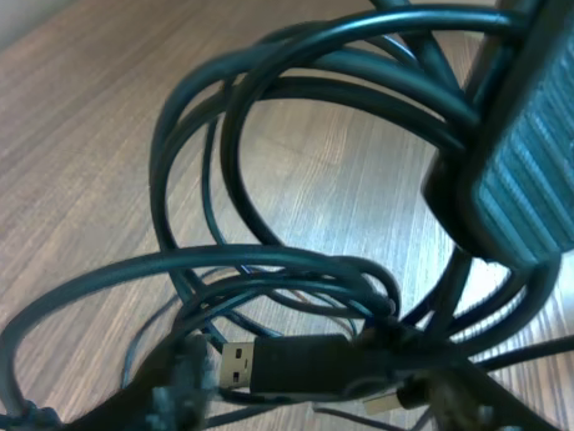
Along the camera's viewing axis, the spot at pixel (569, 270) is 0.437 m out.
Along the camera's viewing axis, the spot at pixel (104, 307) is 0.317 m out.
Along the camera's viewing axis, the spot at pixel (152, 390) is 0.068 m out.
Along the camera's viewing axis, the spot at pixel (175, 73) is 0.499 m out.
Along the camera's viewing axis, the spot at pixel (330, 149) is 0.475 m out.
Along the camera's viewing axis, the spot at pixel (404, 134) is 0.522 m out.
